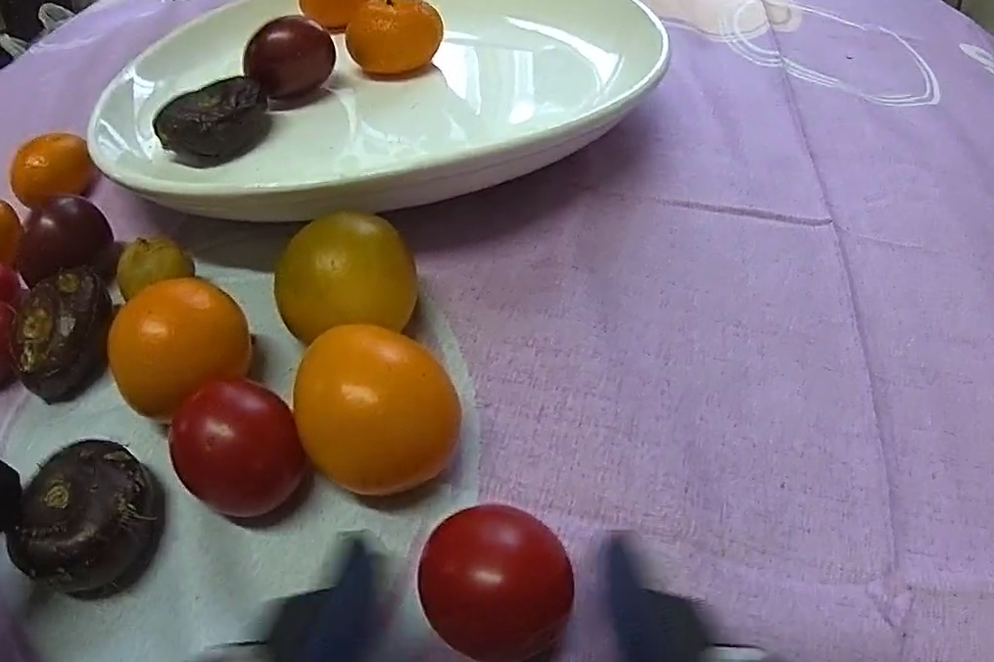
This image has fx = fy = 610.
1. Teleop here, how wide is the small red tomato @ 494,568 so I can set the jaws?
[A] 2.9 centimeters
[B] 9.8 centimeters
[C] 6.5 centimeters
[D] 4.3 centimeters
[A]
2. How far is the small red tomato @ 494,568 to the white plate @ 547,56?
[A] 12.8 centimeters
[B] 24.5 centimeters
[B]
